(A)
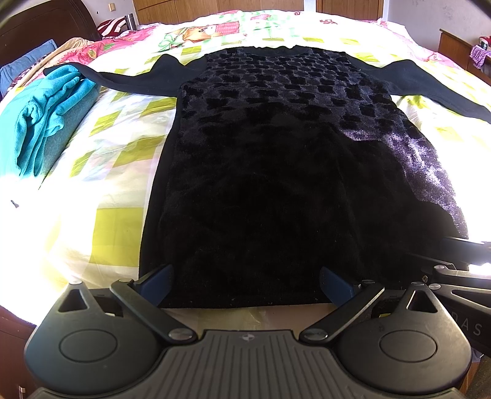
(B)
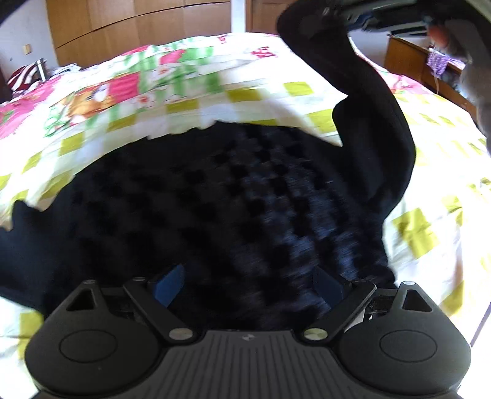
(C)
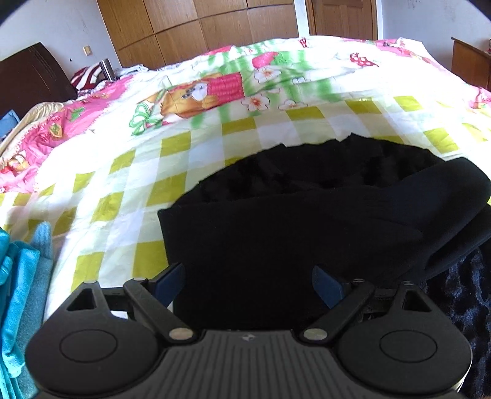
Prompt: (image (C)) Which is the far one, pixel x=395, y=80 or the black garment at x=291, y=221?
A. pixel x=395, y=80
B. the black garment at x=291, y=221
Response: A

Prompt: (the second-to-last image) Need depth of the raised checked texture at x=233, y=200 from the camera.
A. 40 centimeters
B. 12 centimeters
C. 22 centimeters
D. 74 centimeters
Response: C

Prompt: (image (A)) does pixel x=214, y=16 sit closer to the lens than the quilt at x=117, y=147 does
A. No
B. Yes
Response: A

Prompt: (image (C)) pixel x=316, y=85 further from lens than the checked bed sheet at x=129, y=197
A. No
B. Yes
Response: B

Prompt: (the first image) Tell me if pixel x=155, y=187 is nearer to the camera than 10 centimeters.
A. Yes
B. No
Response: B

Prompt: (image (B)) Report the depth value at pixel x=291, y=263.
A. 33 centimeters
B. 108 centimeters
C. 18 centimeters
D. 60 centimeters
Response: C

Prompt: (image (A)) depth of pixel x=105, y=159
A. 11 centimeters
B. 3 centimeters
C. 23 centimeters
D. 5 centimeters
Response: C

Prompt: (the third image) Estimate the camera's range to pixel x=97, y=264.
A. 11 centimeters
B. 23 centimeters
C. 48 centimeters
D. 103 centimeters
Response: B

